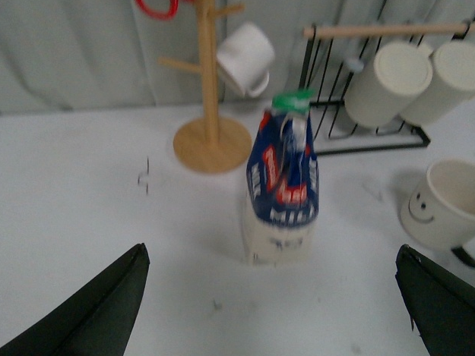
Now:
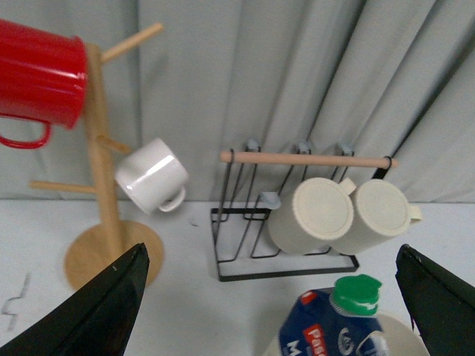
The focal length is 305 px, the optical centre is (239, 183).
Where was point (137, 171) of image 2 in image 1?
[234, 50]
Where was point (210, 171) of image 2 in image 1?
[285, 63]
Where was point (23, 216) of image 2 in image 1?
[130, 120]
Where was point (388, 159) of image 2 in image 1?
[466, 24]
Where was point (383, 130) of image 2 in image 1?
out of view
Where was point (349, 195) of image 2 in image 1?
[428, 57]
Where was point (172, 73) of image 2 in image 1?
out of view
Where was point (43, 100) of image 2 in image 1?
out of view
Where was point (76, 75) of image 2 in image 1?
out of view
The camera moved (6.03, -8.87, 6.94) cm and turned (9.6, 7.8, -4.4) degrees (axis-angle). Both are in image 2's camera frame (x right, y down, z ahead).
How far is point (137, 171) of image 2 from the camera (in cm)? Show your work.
In image 1: (234, 50)
Lens distortion: small
With the camera's turn undone = (234, 50) rotated by (-9.6, -7.8, 4.4) degrees = (201, 105)
Disparity in y = 105 - 171 = -66 px
Pixels from centre = 105 - 183 = -78 px
Depth = (focal length * move down - pixels from centre * move ahead) / disparity = (305 * (-8.87) - (-78) * 6.94) / (-66) = (-2705.35 - (-541.32)) / (-66) = -2164.03 / (-66) = 32.8 cm
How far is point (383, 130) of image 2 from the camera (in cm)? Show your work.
In image 1: out of view, so can't triangulate
Depth by eye ≈ 43.9 cm
